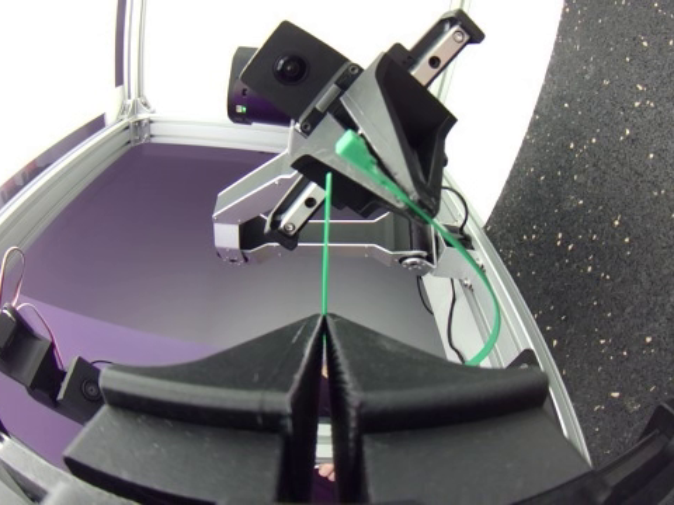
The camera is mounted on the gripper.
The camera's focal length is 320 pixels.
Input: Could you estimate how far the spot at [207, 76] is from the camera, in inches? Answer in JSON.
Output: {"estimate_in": 25.2}
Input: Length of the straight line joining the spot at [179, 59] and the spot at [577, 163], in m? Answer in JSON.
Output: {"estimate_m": 0.818}
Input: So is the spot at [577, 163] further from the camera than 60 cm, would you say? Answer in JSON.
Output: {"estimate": false}
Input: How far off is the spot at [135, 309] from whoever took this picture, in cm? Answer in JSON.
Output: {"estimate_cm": 128.4}
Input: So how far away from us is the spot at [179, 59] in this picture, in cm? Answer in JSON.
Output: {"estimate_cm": 60.0}
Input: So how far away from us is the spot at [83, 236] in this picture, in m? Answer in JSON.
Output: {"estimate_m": 1.402}
